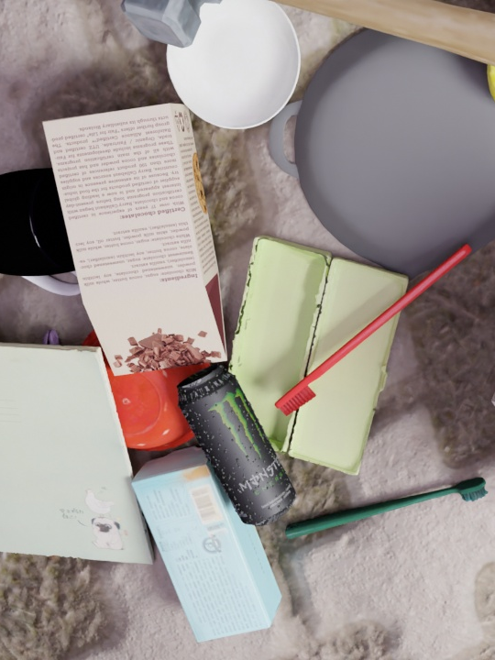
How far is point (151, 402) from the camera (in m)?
0.710
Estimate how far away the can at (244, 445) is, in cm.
70.9
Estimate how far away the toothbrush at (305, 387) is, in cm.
68.4
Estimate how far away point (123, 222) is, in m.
0.636
